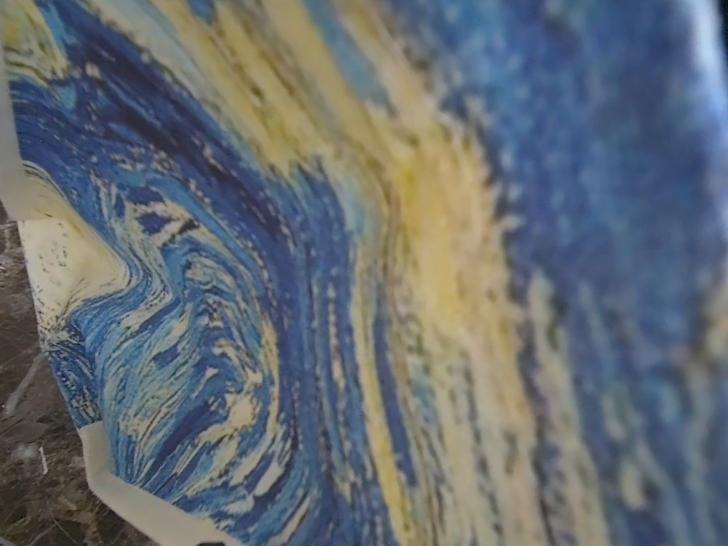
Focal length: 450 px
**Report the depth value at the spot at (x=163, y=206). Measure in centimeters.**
The spot at (x=163, y=206) lies at roughly 12.2 cm from the camera.

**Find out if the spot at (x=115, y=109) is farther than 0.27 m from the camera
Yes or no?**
No

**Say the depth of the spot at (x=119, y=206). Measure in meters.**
The distance from the camera to the spot at (x=119, y=206) is 0.146 m.

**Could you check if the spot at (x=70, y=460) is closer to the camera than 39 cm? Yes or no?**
Yes

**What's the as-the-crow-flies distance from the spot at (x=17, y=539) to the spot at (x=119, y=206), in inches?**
The spot at (x=17, y=539) and the spot at (x=119, y=206) are 6.8 in apart.

